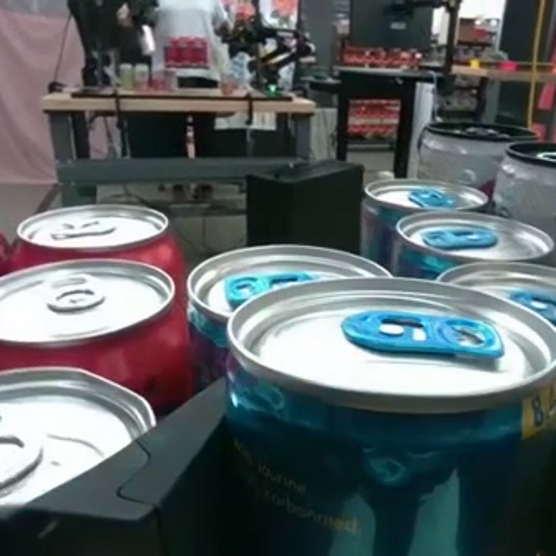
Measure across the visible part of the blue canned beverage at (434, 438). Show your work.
Actual size ≈ 4.5 cm
Edge pixels: (233, 438), (553, 438)
Size in pixels = 553 - 233 = 320 px
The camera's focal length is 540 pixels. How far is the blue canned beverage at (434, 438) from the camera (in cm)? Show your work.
Depth = focal length · actual size / size in pixels = 540 · 4.5 / 320 = 7.6 cm
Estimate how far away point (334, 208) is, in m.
2.58
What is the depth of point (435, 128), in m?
0.26
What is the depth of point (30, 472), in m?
0.09
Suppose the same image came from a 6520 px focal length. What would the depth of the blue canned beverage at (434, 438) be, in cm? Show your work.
Depth = focal length · actual size / size in pixels = 6520 · 4.5 / 320 = 91.7 cm
